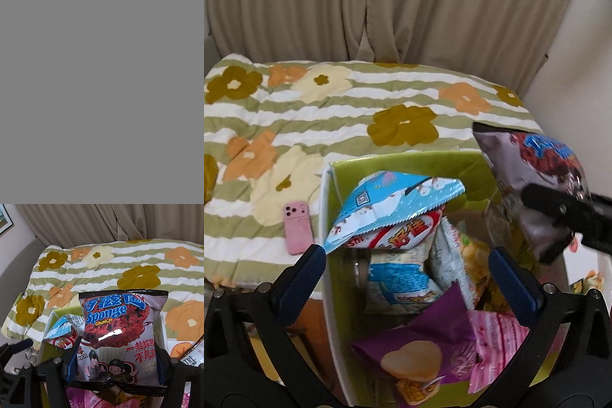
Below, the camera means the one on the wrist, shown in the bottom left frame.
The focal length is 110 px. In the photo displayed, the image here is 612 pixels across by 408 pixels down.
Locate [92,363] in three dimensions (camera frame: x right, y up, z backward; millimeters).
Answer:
(-9, -46, -80)

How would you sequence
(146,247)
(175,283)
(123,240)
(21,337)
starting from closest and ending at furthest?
(175,283) → (21,337) → (146,247) → (123,240)

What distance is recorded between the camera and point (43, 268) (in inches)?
32.68

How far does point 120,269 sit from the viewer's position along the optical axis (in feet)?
2.236

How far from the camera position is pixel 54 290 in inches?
29.24

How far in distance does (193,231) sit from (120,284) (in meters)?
0.953

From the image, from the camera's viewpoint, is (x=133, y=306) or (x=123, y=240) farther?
(x=123, y=240)

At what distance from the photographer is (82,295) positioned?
0.115m

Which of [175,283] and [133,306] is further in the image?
[175,283]

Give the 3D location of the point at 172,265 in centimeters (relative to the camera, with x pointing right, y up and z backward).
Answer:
(43.2, 26.5, -55.4)

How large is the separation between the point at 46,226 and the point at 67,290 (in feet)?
2.924

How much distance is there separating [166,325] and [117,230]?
0.904 metres

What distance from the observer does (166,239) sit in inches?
26.67

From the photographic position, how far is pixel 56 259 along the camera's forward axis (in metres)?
0.885

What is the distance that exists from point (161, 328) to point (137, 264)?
61.1 cm

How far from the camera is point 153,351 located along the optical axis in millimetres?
75

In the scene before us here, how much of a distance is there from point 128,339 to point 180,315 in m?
0.458

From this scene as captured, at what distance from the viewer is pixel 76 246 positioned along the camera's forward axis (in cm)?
106.4

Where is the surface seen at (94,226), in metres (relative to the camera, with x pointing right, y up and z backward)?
(-0.098, 0.784, -0.888)

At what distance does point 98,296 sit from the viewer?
0.108 m

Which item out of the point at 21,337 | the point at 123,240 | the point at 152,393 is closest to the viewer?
the point at 152,393

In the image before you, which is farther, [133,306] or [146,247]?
[146,247]

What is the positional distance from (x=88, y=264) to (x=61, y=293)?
30.1 centimetres
